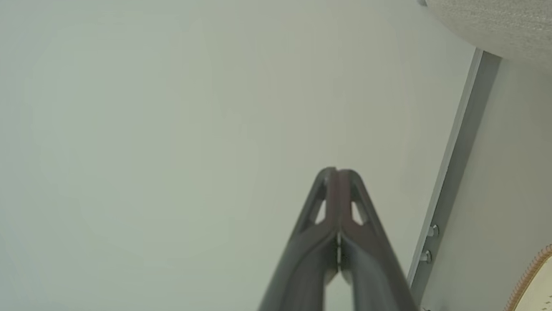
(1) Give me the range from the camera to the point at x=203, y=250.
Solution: Approx. 90.2 cm.
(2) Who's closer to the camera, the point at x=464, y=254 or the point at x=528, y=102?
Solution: The point at x=528, y=102.
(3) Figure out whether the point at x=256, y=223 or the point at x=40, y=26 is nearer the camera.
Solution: The point at x=40, y=26.
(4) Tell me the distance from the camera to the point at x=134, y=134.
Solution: Approx. 78.1 cm.
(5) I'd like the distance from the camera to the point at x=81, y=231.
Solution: Approx. 88.3 cm.
